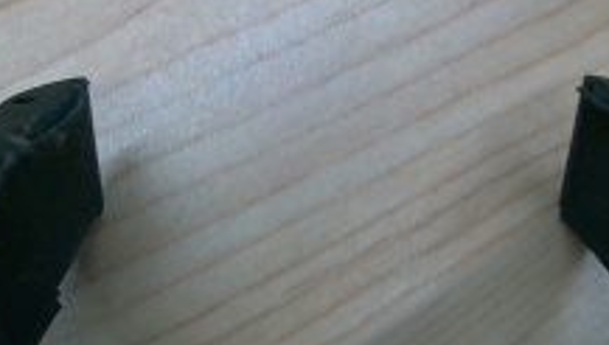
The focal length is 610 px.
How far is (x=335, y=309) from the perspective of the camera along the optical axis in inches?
3.79

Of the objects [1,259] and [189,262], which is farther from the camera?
[189,262]

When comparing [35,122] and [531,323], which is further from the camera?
[531,323]

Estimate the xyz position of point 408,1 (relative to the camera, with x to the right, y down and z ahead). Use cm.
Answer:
(1.9, -3.2, 11.2)

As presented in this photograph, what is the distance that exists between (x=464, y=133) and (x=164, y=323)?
0.058 metres

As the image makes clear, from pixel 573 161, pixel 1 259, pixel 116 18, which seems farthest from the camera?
pixel 116 18

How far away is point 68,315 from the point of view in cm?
9.5

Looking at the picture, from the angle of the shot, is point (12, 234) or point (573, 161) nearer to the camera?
point (12, 234)

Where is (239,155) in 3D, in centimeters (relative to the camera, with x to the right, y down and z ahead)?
(-1.1, -0.3, 10.3)

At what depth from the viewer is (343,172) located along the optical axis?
102mm

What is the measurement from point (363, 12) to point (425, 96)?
2.0 cm

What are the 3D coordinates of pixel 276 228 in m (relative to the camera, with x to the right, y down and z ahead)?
(-0.005, 0.009, 0.099)

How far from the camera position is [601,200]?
0.084 meters

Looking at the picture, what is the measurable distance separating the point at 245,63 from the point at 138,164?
0.084 feet

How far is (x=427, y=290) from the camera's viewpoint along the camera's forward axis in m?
0.098

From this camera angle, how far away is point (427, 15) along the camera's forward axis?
0.111 m

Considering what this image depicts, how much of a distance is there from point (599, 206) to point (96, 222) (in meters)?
0.076

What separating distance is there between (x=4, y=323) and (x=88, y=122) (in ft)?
0.098

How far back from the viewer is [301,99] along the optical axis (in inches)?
4.17

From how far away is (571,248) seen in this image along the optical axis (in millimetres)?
101

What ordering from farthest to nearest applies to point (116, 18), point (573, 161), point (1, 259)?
point (116, 18), point (573, 161), point (1, 259)

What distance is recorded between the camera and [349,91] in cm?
10.6

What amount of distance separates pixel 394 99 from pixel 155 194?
44 millimetres
